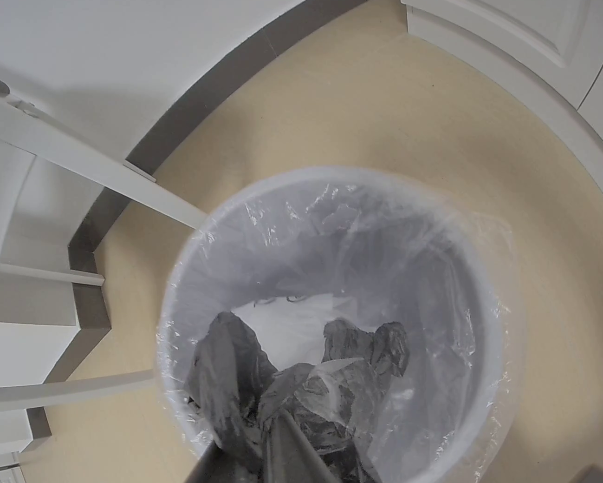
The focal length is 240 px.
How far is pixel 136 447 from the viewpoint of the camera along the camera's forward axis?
370 millimetres

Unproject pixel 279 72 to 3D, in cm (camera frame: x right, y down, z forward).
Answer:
(-4.0, -42.8, 55.7)

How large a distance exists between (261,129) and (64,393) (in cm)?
61.7

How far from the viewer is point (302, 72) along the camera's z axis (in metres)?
0.532

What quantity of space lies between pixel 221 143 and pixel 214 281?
1.499 ft

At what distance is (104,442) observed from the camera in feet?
1.303

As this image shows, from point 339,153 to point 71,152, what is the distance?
0.401 meters

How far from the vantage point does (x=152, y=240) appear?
518 millimetres

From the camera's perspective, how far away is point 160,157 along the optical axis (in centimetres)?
57.5

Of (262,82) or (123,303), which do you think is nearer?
(123,303)

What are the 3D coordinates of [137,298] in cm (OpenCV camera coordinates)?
(-39.7, 12.8, 48.5)

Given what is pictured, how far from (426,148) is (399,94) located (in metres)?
0.138

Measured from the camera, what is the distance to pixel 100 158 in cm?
16.2

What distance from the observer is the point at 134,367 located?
1.425 ft

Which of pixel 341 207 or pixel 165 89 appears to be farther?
pixel 165 89

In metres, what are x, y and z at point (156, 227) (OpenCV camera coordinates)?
(-0.351, -0.045, 0.526)

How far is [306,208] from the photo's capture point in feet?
0.543

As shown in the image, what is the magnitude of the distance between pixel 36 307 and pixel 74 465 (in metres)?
0.776

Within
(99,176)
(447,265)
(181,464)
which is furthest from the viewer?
(181,464)

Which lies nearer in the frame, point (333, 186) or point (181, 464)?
point (333, 186)

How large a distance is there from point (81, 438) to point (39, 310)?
0.562m

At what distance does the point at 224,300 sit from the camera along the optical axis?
195mm

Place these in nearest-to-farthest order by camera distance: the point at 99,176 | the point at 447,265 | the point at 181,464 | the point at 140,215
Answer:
the point at 447,265, the point at 99,176, the point at 181,464, the point at 140,215
